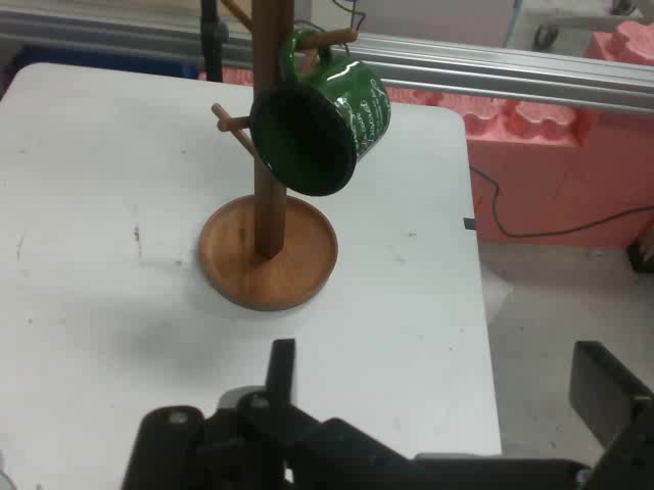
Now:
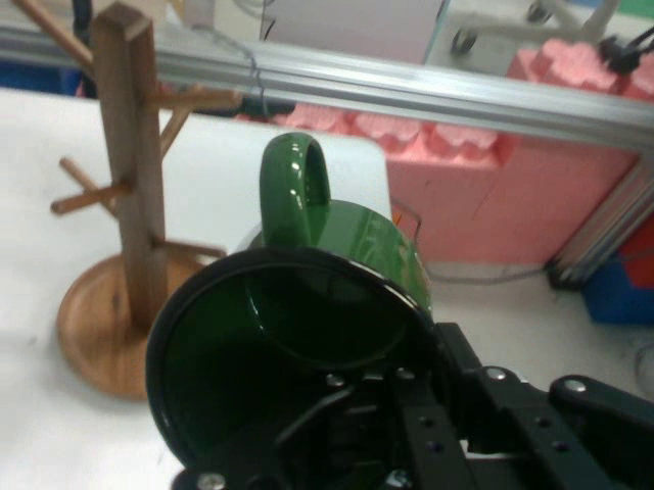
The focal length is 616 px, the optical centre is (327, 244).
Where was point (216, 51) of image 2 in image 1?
hidden
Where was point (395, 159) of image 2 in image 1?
[476, 139]
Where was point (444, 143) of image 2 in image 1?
[523, 123]
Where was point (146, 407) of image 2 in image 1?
[268, 315]
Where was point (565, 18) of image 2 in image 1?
[647, 8]
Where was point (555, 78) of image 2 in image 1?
[631, 55]
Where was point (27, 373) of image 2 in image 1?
[176, 285]
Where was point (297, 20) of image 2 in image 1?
[385, 14]
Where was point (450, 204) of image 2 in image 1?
[530, 183]
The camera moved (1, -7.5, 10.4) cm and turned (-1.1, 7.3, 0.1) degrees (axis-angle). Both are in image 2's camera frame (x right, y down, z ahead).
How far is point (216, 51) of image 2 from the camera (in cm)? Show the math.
In image 1: hidden, so can't triangulate
Estimated depth ≈ 88.1 cm
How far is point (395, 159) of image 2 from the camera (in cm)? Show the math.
In image 1: (476, 139)
Lens distortion: small
With the camera's turn undone = (476, 139) rotated by (1.1, -7.3, -0.1) degrees = (395, 129)
Parallax in y = 129 − 159 = -30 px
Pixels from centre = 129 − 244 = -115 px
Depth = (focal length × move down − pixels from centre × move ahead) / parallax = (616 × (-7.5) − (-115) × 10.4) / (-30) = (-4620 − (-1196)) / (-30) = -3424 / (-30) = 114.1 cm
